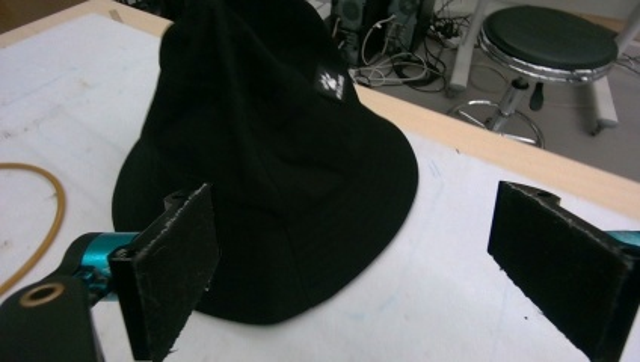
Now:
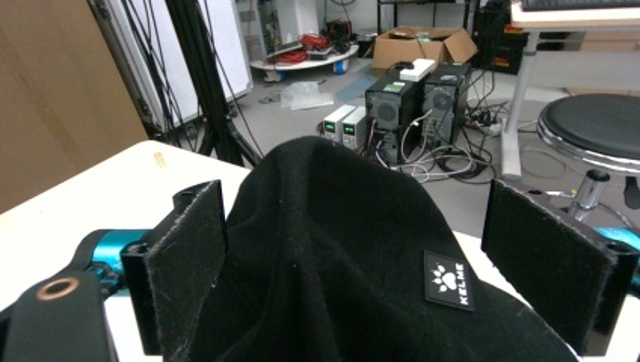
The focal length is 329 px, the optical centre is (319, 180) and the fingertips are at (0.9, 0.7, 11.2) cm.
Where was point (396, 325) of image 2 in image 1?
[275, 68]
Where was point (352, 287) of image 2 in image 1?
[252, 46]
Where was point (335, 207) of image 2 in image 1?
[250, 12]
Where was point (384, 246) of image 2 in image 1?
[289, 53]
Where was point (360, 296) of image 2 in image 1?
[256, 51]
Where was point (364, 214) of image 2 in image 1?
[273, 25]
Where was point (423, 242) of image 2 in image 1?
[319, 58]
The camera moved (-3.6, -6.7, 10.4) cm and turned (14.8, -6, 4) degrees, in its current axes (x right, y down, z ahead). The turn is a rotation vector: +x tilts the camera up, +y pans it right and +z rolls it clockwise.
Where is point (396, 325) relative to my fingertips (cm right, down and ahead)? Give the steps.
Same point in image 1: (275, 68)
Lens distortion: small
Corrected for the turn = (275, 68) rotated by (-14.8, 6, -4) degrees = (307, 159)
Shift in y = 159 - 325 = -166 px
Pixels from centre = 159 - 180 = -21 px
Depth = (focal length · move down - pixels from centre · move ahead) / shift = (329 · (-6.7) - (-21) · 10.4) / (-166) = (-2204.3 - (-218.4)) / (-166) = -1985.9 / (-166) = 12.0 cm
Right of the camera = (x - centre x) · depth / focal length = (396 - 319) · 12.0 / 329 = 2.8 cm
Down from the camera = (y - centre y) · depth / focal length = (325 - 180) · 12.0 / 329 = 5.3 cm
Offset = (right, down, depth) - fingertips = (2.8, 5.3, 12.0) - (0.9, 0.7, 11.2) = (1.9, 4.6, 0.8) cm
Between the fingers? no
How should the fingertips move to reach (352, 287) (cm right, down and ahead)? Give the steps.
Same point in image 1: (252, 46)
Lens distortion: small
Corrected for the turn = (252, 46) rotated by (-14.8, 6, -4) degrees = (285, 142)
Shift in y = 142 - 287 = -145 px
Pixels from centre = 142 - 180 = -38 px
Depth = (focal length · move down - pixels from centre · move ahead) / shift = (329 · (-6.7) - (-38) · 10.4) / (-145) = (-2204.3 - (-395.2)) / (-145) = -1809.1 / (-145) = 12.5 cm
Right of the camera = (x - centre x) · depth / focal length = (352 - 319) · 12.5 / 329 = 1.3 cm
Down from the camera = (y - centre y) · depth / focal length = (287 - 180) · 12.5 / 329 = 4.1 cm
Offset = (right, down, depth) - fingertips = (1.3, 4.1, 12.5) - (0.9, 0.7, 11.2) = (0.4, 3.4, 1.3) cm
Between the fingers? no
